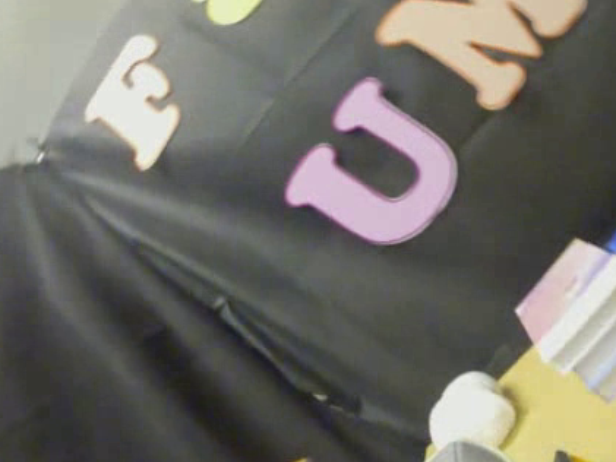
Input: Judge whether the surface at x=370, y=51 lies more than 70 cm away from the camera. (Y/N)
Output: Y
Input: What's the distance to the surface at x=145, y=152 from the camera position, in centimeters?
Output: 121.0 cm
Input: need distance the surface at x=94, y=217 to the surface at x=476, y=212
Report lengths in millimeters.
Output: 1020 mm
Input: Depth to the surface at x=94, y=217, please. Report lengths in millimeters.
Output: 1286 mm
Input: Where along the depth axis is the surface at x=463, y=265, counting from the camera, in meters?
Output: 0.957 m
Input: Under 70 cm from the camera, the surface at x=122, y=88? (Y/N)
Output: N
